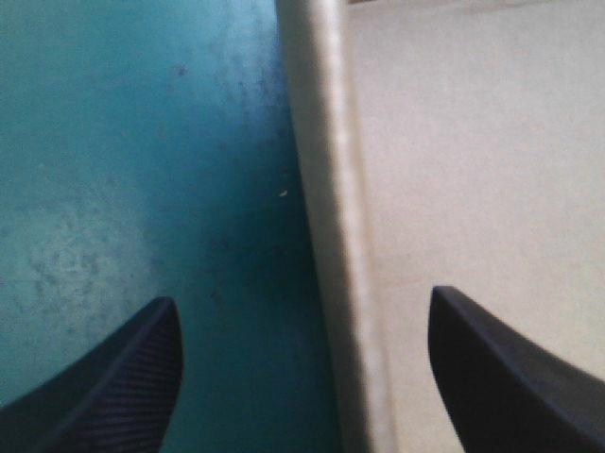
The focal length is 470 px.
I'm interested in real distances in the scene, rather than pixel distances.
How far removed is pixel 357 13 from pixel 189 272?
0.334ft

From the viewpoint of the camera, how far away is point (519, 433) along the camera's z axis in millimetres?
76

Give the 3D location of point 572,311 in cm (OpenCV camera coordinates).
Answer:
(10.0, 4.0, 17.3)

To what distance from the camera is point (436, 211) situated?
16.3 cm

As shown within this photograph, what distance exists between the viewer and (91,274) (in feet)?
0.521

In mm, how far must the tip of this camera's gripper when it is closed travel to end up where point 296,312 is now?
47

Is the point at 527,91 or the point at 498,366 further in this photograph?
the point at 527,91

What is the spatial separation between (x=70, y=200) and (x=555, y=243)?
0.167m

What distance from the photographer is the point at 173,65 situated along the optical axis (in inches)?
5.83

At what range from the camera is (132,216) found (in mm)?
156

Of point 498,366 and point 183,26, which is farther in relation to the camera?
point 183,26

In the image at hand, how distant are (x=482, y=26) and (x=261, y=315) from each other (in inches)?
4.80

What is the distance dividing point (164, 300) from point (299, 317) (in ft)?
0.216

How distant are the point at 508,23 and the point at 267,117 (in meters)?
0.084

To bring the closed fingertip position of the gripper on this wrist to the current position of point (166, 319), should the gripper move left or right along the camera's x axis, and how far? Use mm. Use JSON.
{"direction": "left", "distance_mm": 32}

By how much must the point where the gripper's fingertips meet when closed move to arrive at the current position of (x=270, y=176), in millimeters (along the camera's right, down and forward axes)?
(-11, -40, 37)

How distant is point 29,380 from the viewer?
165mm

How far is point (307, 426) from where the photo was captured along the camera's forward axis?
6.85 inches

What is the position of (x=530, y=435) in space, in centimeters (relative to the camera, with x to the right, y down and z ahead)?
(3.6, 3.6, 7.2)

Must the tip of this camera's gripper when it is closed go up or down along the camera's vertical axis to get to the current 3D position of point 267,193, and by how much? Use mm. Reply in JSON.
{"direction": "up", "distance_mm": 35}

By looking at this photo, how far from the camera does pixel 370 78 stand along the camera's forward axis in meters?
0.153

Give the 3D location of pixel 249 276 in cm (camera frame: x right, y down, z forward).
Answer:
(-1.7, 2.5, 16.2)

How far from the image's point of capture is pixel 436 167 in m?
0.160

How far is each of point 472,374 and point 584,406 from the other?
1.14 inches
